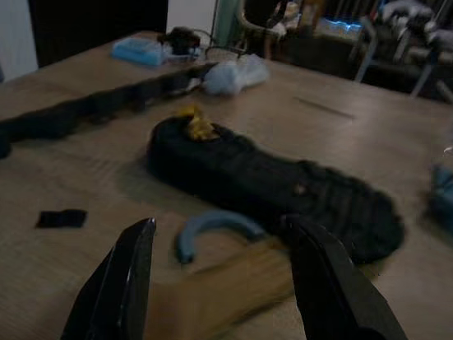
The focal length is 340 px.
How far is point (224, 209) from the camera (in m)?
0.255
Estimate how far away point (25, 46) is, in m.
0.814
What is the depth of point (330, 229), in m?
0.222
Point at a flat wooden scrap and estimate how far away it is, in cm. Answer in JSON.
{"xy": [214, 302], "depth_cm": 17.6}
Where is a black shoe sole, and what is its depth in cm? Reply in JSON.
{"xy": [272, 188], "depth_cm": 24.1}
